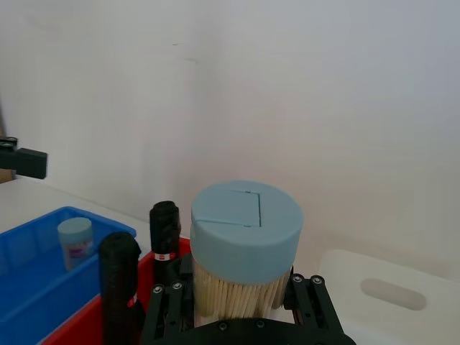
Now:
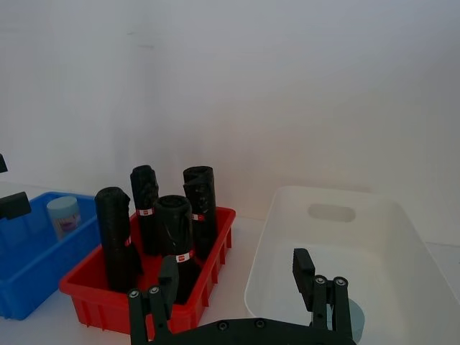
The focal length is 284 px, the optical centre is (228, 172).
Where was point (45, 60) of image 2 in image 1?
[84, 63]
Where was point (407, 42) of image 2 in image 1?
out of view
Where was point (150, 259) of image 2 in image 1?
hidden
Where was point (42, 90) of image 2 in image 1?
[77, 94]
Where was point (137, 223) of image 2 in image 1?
[151, 266]
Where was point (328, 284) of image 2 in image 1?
on the gripper
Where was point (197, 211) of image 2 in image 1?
hidden
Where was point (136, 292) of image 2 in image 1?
on the gripper
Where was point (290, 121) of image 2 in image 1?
[351, 167]
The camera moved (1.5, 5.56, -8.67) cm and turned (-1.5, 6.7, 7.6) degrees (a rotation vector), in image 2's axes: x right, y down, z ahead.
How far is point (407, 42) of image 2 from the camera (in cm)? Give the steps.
Same point in image 1: out of view, so can't triangulate
Estimated depth ≈ 42.9 cm
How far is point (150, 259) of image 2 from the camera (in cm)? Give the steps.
Same point in image 1: hidden, so can't triangulate
Estimated depth ≈ 49.5 cm
